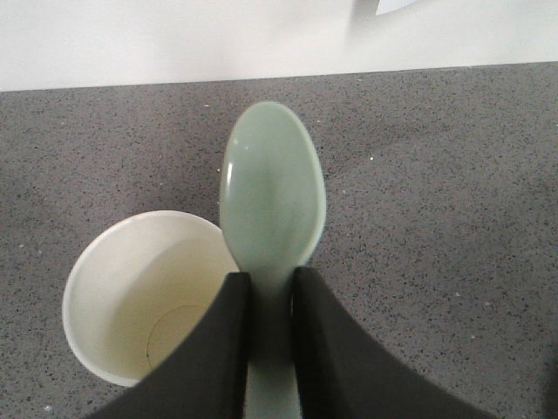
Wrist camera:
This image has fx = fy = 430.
Q: distance between point (75, 310) and the spoon at (271, 187) in cm? A rough figure will do. Say it as you would aloud. Thirteen centimetres
Need depth of point (88, 78) from the camera. (Unit: cm) A rough figure will do. Say it as you would aloud. Forty-six centimetres
Q: distance between point (23, 174) and point (88, 78) in cm? A rough figure will do. Say it as you would aloud. Twelve centimetres
